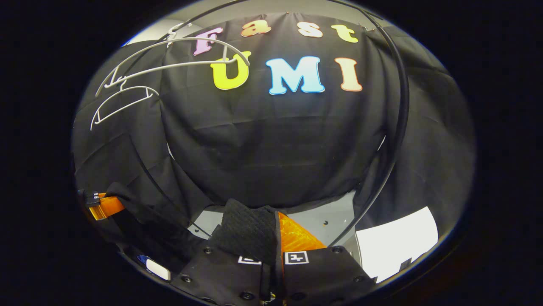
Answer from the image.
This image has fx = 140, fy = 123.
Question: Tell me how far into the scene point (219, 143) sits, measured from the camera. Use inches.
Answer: 34.4 in

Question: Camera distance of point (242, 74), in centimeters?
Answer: 68.4 cm

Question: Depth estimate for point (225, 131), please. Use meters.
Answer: 0.833 m

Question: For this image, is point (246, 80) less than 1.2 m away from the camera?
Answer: yes

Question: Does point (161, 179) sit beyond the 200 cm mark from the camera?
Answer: no

